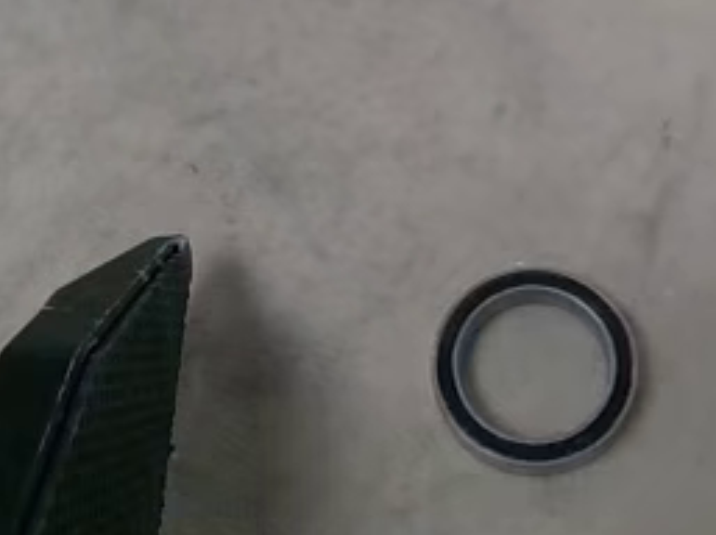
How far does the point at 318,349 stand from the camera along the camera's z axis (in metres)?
0.113

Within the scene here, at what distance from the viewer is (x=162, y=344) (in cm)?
9.4

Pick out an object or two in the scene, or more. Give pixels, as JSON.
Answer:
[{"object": "tiny black ring", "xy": [536, 363]}]

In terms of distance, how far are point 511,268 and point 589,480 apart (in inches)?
0.88

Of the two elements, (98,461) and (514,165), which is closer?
(98,461)

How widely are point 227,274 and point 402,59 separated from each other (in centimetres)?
3.2

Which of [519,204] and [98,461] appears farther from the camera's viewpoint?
[519,204]

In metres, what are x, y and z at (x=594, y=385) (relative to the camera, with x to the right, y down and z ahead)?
(0.023, 0.011, 0.109)

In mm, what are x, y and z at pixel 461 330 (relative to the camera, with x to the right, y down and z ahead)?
(11, 6, 111)

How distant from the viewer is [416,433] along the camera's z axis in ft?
0.357

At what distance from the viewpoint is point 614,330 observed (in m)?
0.109

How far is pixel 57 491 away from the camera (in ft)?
0.242

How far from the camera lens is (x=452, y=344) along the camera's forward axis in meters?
0.111

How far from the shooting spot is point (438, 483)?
107 millimetres

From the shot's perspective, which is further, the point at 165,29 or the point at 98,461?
the point at 165,29

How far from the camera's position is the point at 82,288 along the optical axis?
0.092 metres

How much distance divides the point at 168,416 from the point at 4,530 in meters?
0.025
